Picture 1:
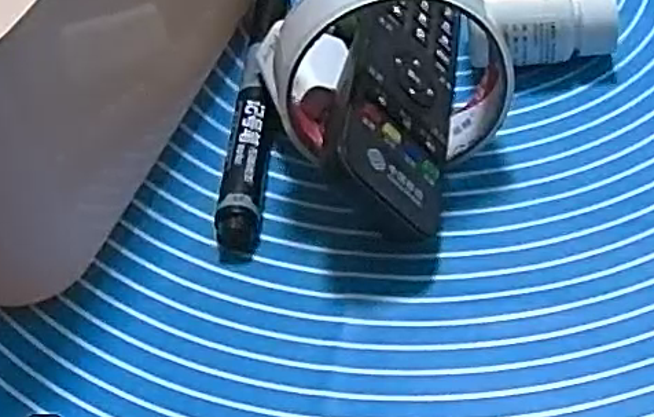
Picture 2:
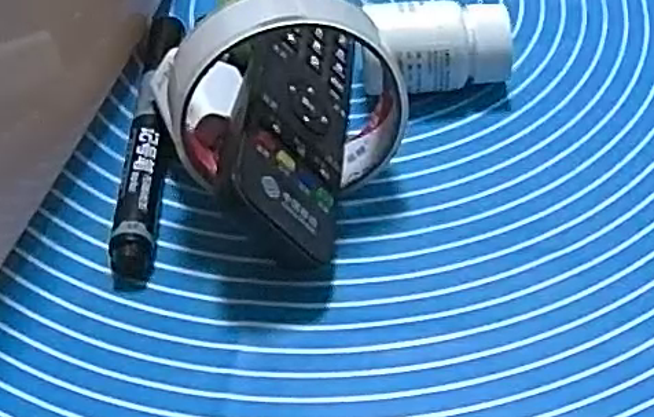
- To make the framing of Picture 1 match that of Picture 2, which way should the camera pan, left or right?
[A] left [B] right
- [B]
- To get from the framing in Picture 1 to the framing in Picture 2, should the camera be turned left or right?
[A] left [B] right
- [B]
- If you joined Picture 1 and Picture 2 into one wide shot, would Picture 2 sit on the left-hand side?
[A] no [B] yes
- [A]
